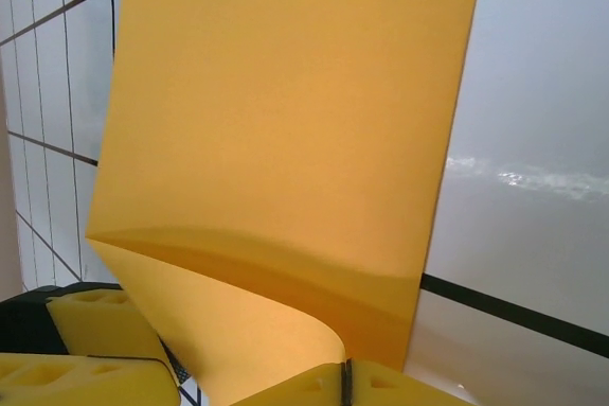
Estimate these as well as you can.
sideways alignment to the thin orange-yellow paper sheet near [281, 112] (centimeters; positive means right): -1.9
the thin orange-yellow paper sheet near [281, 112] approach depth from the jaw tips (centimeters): 5.4
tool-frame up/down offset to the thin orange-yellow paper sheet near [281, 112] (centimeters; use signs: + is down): -4.9
